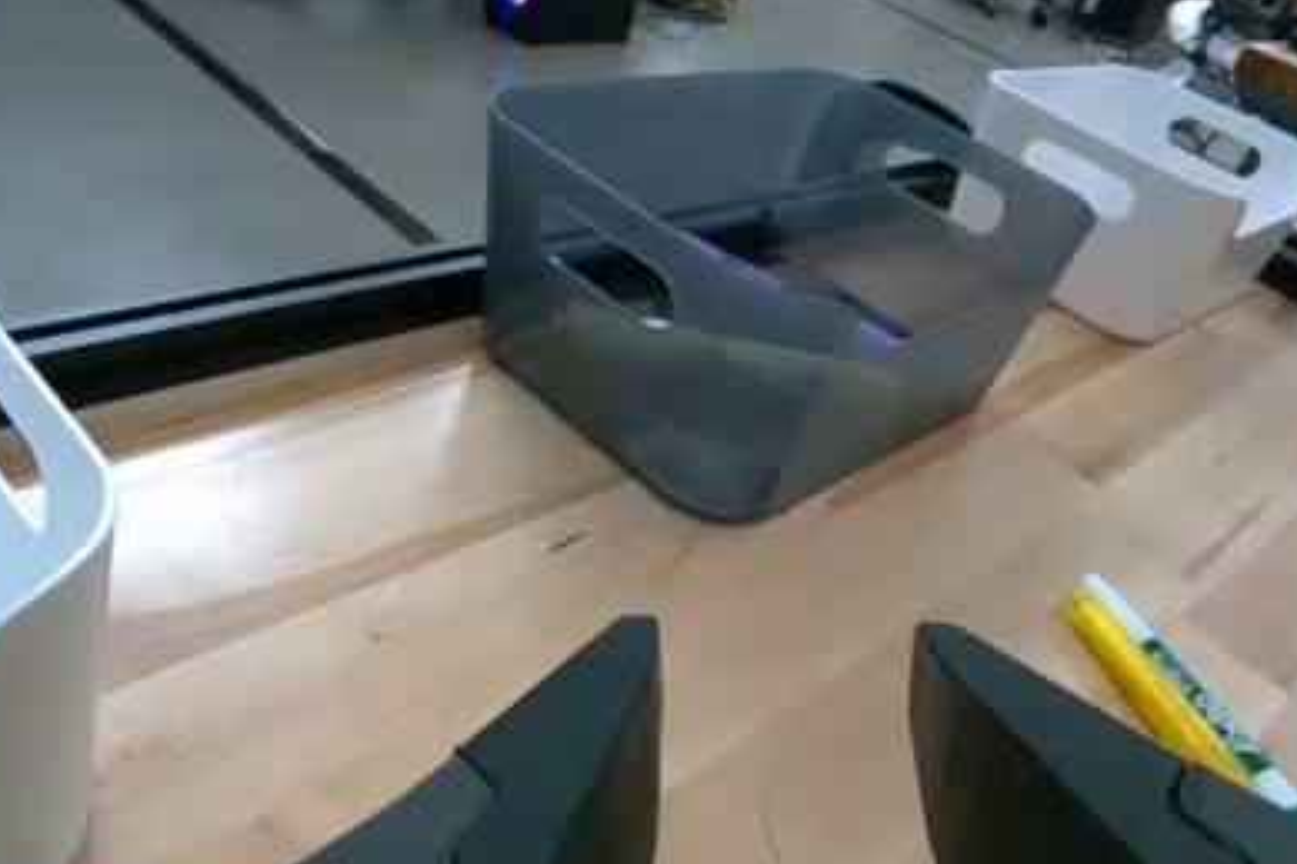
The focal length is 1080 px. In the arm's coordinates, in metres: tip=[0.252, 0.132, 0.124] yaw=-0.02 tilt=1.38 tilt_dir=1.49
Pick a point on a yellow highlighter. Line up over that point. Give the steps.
Yellow highlighter: at (1095, 632)
Spot straight below the gripper: below the image
Offset right in the image ~ 0.140 m
Offset up in the image ~ 0.169 m
Image right, in the arm's axes = (cos(yaw), sin(yaw)) = (cos(-0.02), sin(-0.02)) = (1.000, -0.020)
Image up, in the arm's axes = (-sin(yaw), cos(yaw)) = (0.020, 1.000)
Move = offset right * image right + offset up * image up = 0.140 * (1.000, -0.020) + 0.169 * (0.020, 1.000) = (0.143, 0.166) m
New position = tip + move = (0.252, 0.132) + (0.143, 0.166) = (0.395, 0.298) m
Length of the move = sqrt(0.143**2 + 0.166**2) = 0.219 m
Lined up already (within 0.02 m)? 0.219 >= 0.02, so no
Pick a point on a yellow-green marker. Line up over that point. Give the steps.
Yellow-green marker: at (1221, 725)
Spot straight below the gripper: below the image
Offset right in the image ~ 0.167 m
Offset up in the image ~ 0.136 m
Image right, in the arm's axes = (cos(yaw), sin(yaw)) = (cos(-0.02), sin(-0.02)) = (1.000, -0.020)
Image up, in the arm's axes = (-sin(yaw), cos(yaw)) = (0.020, 1.000)
Move = offset right * image right + offset up * image up = 0.167 * (1.000, -0.020) + 0.136 * (0.020, 1.000) = (0.170, 0.133) m
New position = tip + move = (0.252, 0.132) + (0.170, 0.133) = (0.422, 0.265) m
Length of the move = sqrt(0.170**2 + 0.133**2) = 0.216 m
Lined up already (within 0.02 m)? 0.216 >= 0.02, so no
